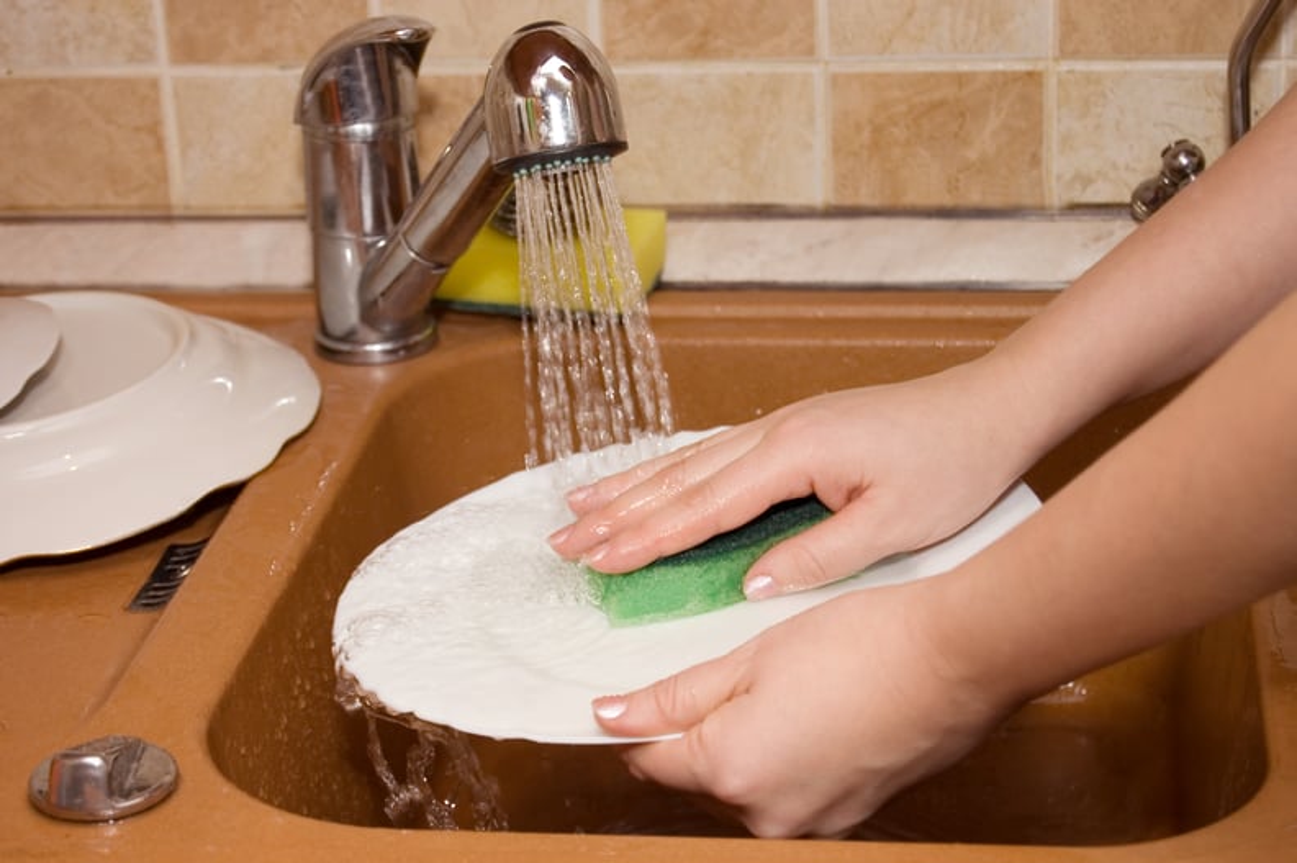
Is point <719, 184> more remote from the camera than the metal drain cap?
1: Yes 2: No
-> 1
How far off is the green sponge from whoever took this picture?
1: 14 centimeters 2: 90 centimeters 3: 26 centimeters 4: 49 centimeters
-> 2
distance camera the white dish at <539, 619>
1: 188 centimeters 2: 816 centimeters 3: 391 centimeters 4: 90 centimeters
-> 4
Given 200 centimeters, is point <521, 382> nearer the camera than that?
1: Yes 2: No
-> 1
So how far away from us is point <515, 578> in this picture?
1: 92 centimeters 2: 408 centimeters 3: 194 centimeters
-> 1
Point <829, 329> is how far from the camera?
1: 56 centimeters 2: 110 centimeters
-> 2
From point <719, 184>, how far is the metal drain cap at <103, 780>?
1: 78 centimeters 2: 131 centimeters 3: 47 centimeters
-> 3
